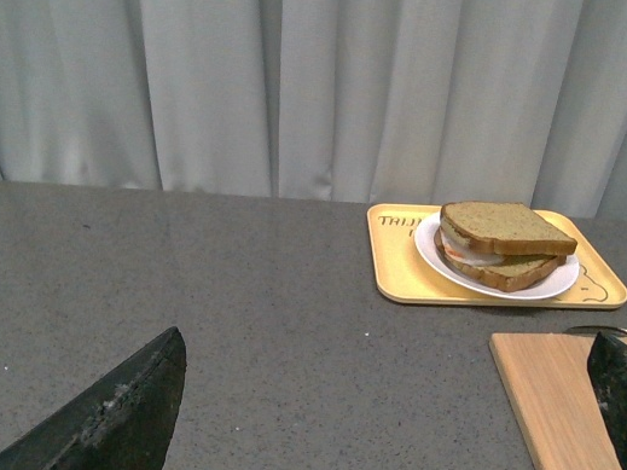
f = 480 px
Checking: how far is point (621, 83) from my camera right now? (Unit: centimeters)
Somewhere near 64.5 cm.
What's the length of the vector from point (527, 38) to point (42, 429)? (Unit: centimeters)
Approximately 69.2 cm.
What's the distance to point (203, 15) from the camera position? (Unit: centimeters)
Its depth is about 63.4 cm.
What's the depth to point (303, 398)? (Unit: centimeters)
Looks like 42.0 cm.
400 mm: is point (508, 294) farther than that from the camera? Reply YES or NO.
YES.
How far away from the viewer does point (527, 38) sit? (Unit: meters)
Close to 0.617 m.
